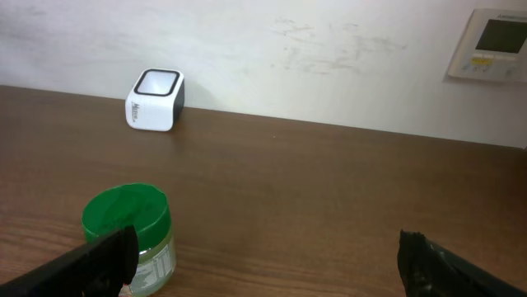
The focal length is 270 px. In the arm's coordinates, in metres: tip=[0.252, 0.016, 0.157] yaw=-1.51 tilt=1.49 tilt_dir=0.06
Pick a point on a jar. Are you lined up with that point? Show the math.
Jar: pixel (130, 205)
Where the gripper would land if it went straight down: below the image
Offset right in the image ≈ -0.105 m
Offset up in the image ≈ 0.106 m
Image right, in the arm's axes = (cos(yaw), sin(yaw)) = (cos(-1.51), sin(-1.51)) = (0.061, -0.998)
Image up, in the arm's axes = (-sin(yaw), cos(yaw)) = (0.998, 0.061)
Move = offset right · image right + offset up · image up = -0.105 · (0.061, -0.998) + 0.106 · (0.998, 0.061) = (0.099, 0.111) m
Target = tip + move = (0.252, 0.016) + (0.099, 0.111) = (0.351, 0.127) m
Distance to move = √(0.099² + 0.111²) = 0.149 m
Lined up (within 0.02 m)? 0.149 ≥ 0.02, so no
